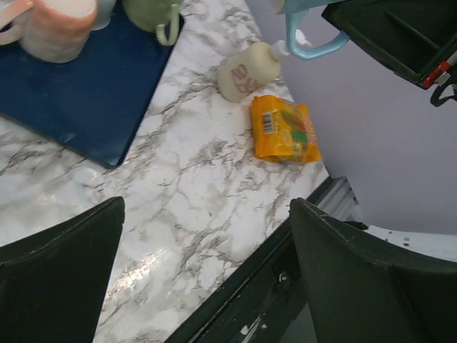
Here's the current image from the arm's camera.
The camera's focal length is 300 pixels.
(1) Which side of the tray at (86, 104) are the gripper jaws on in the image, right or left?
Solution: right
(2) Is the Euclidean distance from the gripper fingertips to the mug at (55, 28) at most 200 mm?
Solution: no
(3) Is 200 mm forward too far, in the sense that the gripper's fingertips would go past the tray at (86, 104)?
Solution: no
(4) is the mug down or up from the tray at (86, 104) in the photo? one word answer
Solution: up
